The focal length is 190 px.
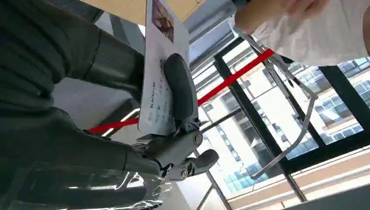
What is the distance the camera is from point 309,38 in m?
0.645

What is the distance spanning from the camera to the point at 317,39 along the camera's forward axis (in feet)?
2.084

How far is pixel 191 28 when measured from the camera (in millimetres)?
2038
